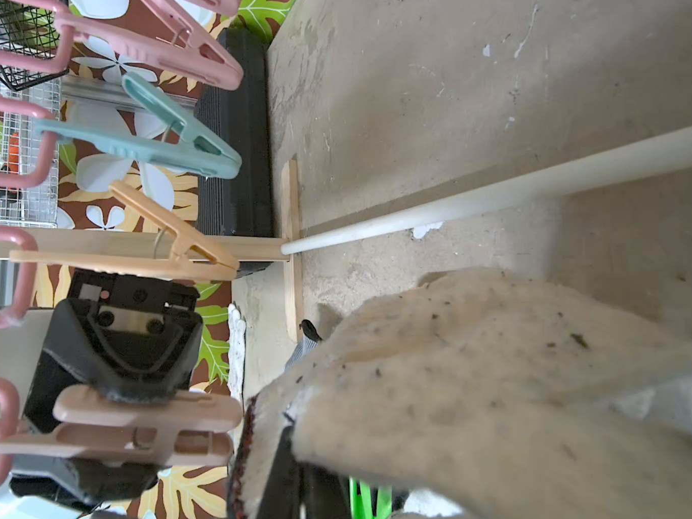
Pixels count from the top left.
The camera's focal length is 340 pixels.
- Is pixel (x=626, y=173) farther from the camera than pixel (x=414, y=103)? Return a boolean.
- false
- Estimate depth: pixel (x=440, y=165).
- 10.1 inches, roughly.
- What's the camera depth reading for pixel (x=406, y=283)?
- Approximately 11.2 inches.
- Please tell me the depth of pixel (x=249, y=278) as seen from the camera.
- It's 24.4 inches away.
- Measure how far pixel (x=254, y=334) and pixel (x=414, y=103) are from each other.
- Estimated: 18.0 inches.
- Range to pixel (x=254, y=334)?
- I'd say 23.5 inches.
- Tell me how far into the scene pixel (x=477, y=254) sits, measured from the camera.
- Around 9.2 inches.
